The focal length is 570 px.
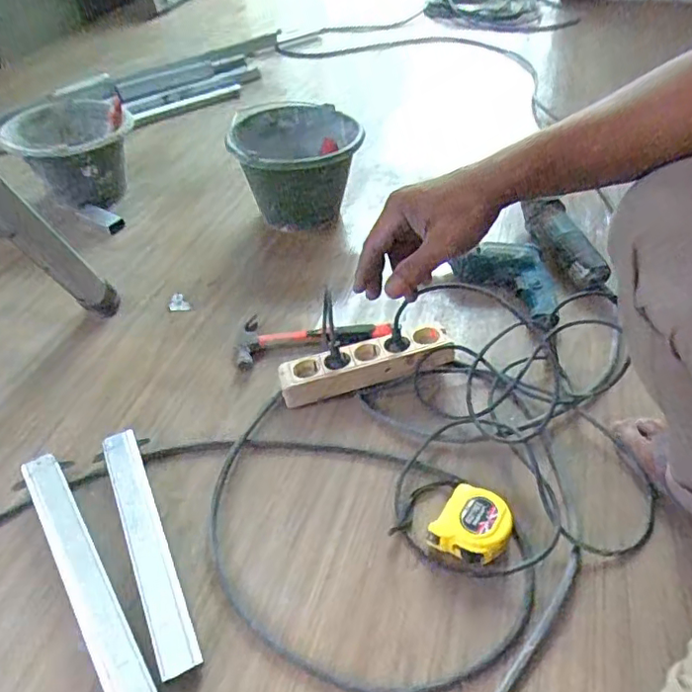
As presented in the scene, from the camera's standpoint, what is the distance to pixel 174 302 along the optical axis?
36.51 inches

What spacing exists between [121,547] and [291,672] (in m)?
0.224

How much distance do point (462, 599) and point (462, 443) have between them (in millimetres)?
193

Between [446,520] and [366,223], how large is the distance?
0.662 metres

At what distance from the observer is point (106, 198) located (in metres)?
1.096

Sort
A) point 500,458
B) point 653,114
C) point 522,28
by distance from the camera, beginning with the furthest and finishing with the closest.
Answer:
point 522,28
point 500,458
point 653,114

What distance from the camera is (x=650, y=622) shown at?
1.924ft

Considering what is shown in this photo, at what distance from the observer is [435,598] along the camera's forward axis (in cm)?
62.0

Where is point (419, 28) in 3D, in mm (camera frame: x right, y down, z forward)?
(255, -1099, 1981)

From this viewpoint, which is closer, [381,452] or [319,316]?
[381,452]

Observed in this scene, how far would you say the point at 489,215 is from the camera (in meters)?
0.463

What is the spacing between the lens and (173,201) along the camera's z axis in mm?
1208

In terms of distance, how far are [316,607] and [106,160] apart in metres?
0.883

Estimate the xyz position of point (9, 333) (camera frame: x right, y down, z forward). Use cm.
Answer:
(-51.4, -1.9, 87.4)

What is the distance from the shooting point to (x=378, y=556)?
2.138 ft

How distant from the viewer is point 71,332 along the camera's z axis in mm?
900

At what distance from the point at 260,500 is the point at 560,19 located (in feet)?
7.021

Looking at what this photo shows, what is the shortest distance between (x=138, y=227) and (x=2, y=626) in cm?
73.7

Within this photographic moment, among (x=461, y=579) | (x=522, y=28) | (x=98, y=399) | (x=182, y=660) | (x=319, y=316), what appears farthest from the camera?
(x=522, y=28)

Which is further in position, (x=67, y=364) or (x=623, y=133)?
(x=67, y=364)

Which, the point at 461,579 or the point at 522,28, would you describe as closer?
the point at 461,579

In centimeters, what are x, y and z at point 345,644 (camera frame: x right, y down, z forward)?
(-0.1, 30.6, 58.7)

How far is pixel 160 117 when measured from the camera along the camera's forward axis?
1429mm
